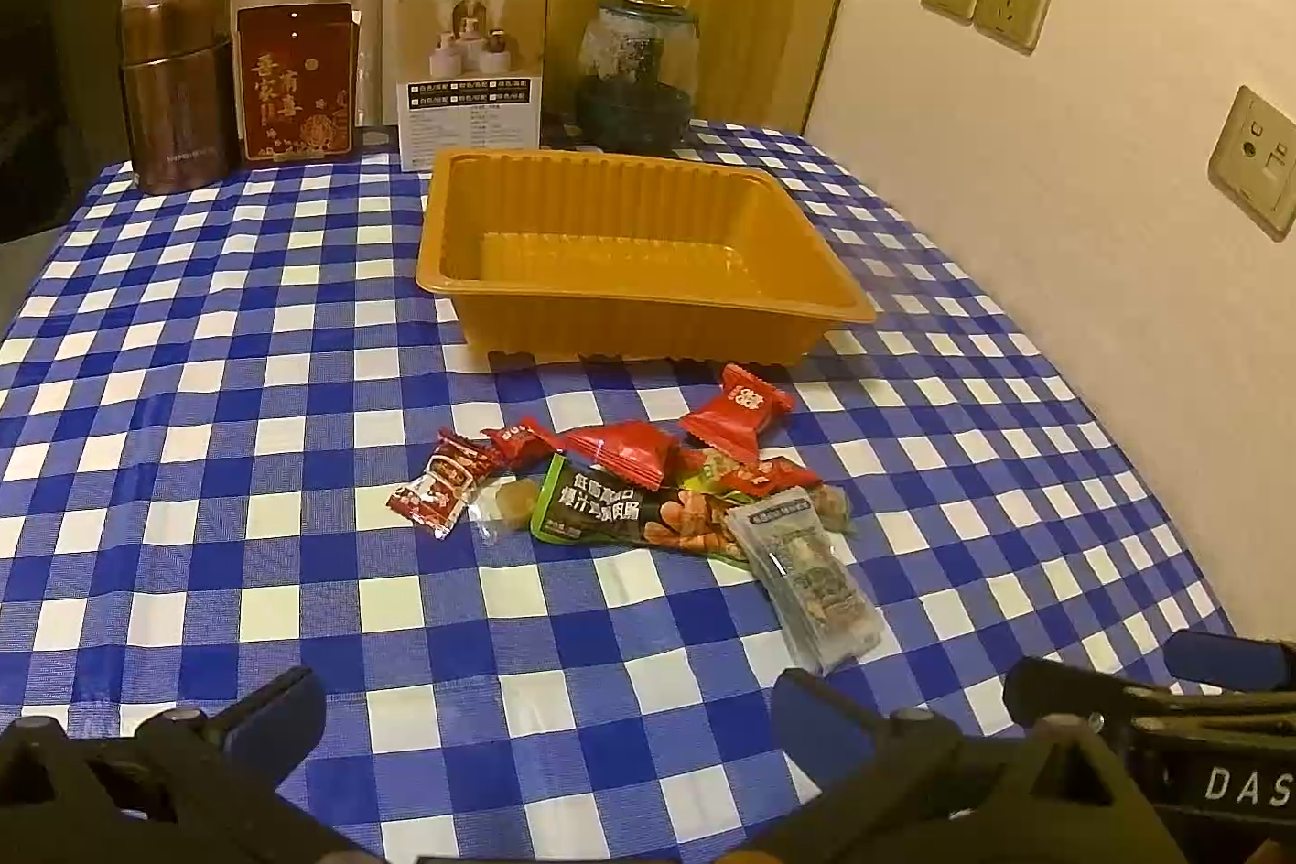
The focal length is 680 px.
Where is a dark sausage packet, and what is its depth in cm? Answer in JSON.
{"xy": [579, 504], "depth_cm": 32.4}
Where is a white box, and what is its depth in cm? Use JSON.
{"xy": [468, 29], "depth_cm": 48.8}
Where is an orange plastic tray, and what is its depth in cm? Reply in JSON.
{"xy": [555, 253], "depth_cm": 50.3}
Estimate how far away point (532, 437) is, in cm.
35.4
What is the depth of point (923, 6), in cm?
51.0
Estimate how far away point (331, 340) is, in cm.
41.4
